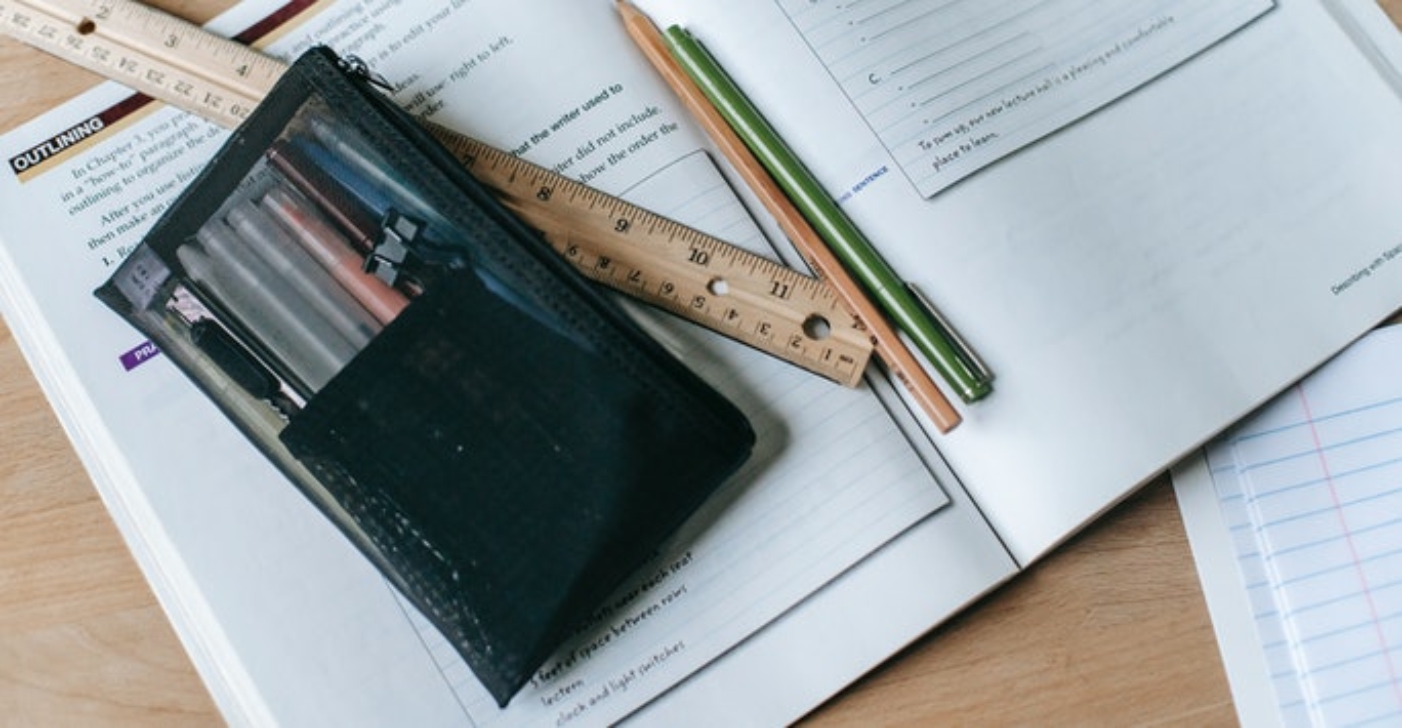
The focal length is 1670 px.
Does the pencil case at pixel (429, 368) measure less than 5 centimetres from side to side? no
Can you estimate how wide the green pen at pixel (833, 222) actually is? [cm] around 0.9 centimetres
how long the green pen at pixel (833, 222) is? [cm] around 14.4 centimetres
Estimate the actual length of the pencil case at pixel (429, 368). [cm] around 16.7 centimetres
